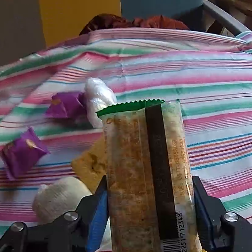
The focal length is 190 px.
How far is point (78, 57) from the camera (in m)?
0.305
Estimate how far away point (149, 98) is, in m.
0.268
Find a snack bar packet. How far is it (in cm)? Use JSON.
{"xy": [148, 179], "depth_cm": 9.8}
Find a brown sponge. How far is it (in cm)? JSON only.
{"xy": [93, 164], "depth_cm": 16.6}
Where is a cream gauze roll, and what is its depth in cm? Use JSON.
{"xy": [61, 198], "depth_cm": 13.5}
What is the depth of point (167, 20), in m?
0.586
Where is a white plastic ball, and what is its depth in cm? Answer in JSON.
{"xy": [99, 100], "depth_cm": 22.0}
